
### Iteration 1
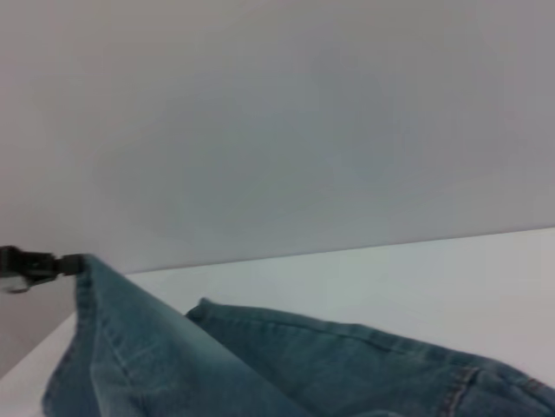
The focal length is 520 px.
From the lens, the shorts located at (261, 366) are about 46.6 cm away.
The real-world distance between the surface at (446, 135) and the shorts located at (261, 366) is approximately 25.0 cm.
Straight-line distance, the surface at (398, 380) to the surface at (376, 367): 2.5 cm.

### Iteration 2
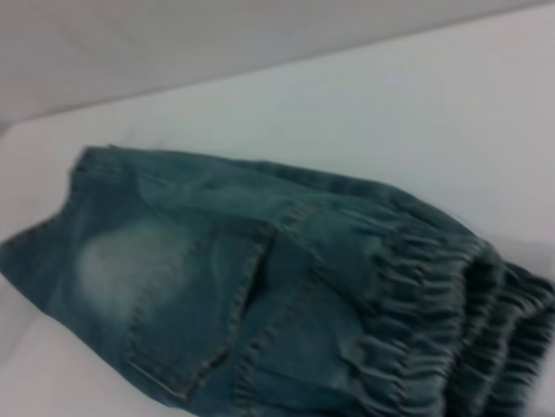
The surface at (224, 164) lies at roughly 46.2 cm from the camera.
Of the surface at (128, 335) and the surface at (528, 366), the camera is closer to the surface at (528, 366).
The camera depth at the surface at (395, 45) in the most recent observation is 42.4 cm.
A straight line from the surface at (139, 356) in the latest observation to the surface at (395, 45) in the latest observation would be 30.9 cm long.
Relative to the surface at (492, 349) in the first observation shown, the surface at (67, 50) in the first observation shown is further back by 23.9 cm.
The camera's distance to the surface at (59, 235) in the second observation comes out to 54.6 cm.
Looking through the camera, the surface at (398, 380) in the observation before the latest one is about 36.5 cm away.
